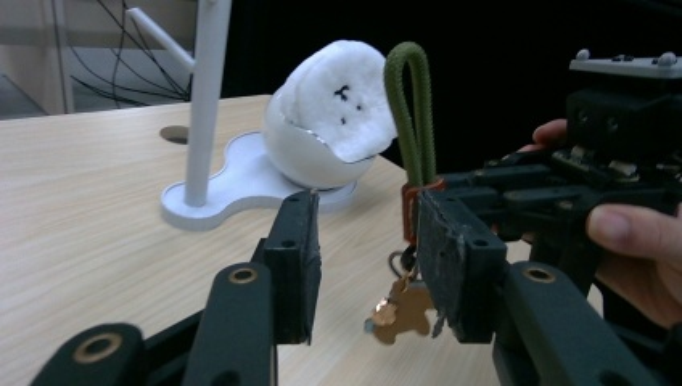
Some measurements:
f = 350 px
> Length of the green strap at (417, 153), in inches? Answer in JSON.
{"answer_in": 2.6}
